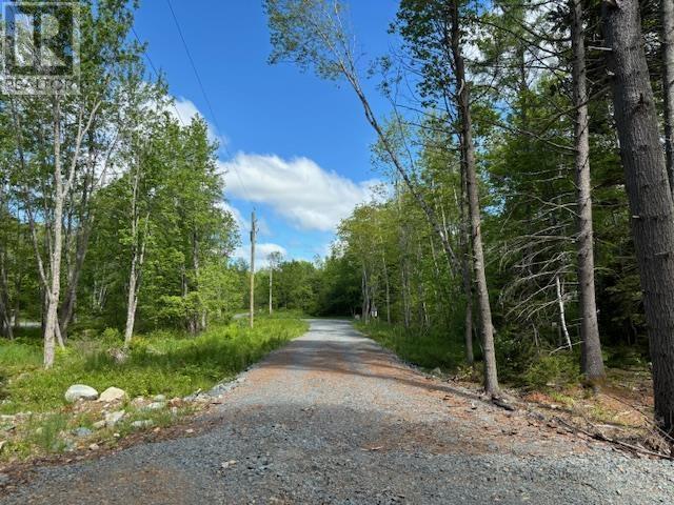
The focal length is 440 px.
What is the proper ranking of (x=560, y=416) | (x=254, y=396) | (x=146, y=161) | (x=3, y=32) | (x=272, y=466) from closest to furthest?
(x=272, y=466) → (x=560, y=416) → (x=254, y=396) → (x=3, y=32) → (x=146, y=161)

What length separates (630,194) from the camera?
454 centimetres

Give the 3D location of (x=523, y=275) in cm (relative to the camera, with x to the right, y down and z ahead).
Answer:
(526, 64, 1252)

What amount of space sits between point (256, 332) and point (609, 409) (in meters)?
16.8

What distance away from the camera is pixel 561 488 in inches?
141

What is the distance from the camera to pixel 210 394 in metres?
8.56

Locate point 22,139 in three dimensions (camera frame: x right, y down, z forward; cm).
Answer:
(-1194, -430, 1689)

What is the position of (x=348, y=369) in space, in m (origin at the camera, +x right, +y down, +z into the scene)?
(0.28, 2.99, 11.33)

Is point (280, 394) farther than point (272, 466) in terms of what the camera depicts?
Yes

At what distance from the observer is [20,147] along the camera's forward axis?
1570cm

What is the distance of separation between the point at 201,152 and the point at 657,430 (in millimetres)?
24521

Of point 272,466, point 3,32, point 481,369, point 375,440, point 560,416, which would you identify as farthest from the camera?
point 3,32

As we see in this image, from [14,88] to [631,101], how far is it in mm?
16993

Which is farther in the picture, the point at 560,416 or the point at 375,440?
the point at 560,416

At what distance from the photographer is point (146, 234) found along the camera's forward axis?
21.8 meters

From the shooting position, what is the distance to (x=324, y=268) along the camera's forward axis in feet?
234

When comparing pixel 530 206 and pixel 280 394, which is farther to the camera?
pixel 530 206

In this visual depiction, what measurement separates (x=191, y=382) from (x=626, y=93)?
923cm

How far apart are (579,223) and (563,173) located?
12.2ft

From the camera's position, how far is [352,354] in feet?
50.2

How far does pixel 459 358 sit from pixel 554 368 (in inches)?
192

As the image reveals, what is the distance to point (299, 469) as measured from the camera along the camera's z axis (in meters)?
4.14

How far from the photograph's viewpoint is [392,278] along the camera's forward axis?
123 feet
